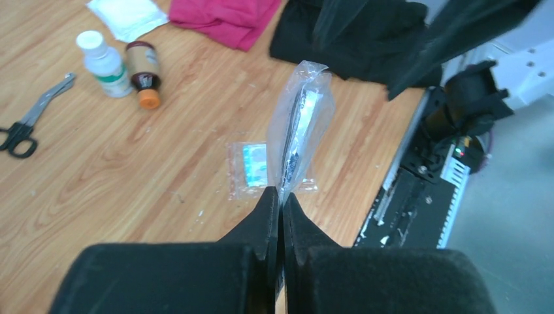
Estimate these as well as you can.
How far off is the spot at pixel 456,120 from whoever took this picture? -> That's 15.9in.
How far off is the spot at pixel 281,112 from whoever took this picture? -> That's 5.5in.
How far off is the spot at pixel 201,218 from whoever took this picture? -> That's 15.5in.
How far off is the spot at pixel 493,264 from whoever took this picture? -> That's 17.3in.
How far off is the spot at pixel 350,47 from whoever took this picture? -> That's 20.3in.
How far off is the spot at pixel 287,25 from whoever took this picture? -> That's 20.4in.
